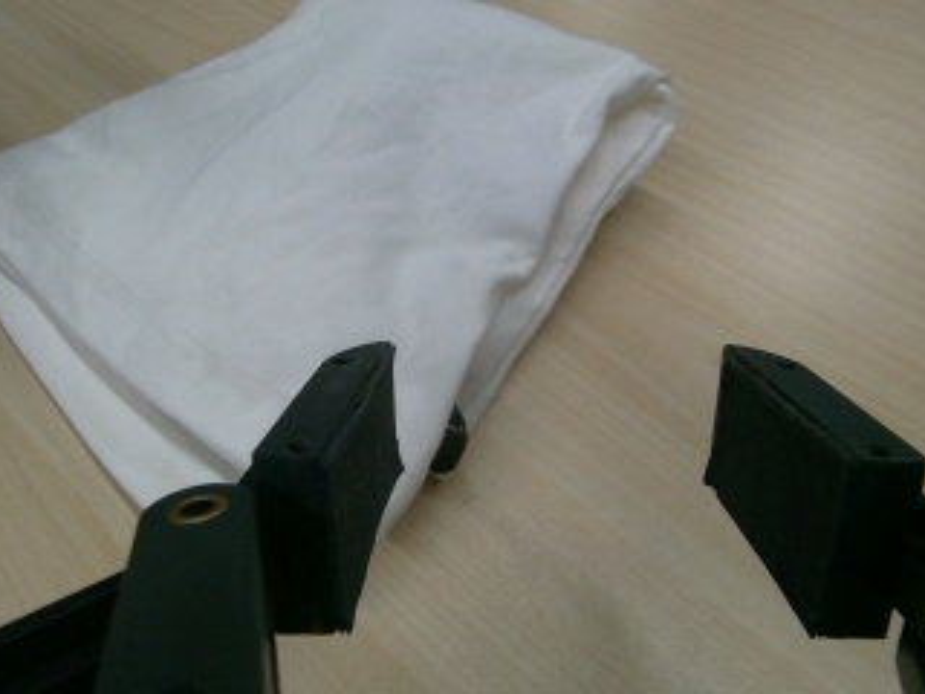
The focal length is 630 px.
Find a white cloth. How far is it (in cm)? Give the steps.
Position in the image: (342, 195)
Opposite edges: (58, 400), (673, 112)
Apparent size = sqrt((673 - 58)^2 + (400 - 112)^2) = 679 px
Actual size: about 20.3 cm
Distance = focal length * actual size / apparent size = 630 * 20.3 / 679 = 18.8 cm
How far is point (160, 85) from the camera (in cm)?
22.5
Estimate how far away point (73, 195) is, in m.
0.190
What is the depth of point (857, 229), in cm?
22.1
